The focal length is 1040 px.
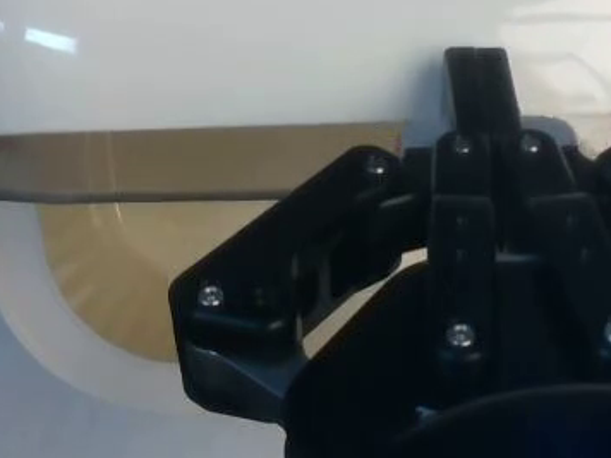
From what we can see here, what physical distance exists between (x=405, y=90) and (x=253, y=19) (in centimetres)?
4.3

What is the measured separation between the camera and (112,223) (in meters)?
0.534

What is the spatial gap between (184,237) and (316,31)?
0.288 m

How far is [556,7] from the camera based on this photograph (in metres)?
0.265

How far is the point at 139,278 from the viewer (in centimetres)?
51.7

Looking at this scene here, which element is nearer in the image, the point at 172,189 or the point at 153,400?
the point at 172,189

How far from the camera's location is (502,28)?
266 millimetres

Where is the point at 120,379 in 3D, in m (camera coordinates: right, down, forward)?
(-0.073, 0.060, 0.412)

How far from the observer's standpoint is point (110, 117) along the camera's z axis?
0.899 feet

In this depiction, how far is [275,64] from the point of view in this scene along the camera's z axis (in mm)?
271

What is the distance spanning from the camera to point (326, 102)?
27.2 centimetres

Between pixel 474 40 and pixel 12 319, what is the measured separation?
0.229 m

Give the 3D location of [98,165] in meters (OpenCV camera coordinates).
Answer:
(-0.053, -0.016, 0.271)

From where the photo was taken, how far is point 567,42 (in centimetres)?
26.6

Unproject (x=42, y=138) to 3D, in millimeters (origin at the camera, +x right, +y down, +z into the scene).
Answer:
(-68, -24, 273)

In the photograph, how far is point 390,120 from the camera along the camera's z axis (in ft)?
0.893

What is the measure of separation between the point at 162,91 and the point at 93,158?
25 millimetres

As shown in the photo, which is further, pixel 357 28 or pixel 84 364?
pixel 84 364

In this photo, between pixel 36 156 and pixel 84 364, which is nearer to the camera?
pixel 36 156

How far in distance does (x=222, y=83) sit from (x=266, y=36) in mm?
17

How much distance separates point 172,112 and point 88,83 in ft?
0.075
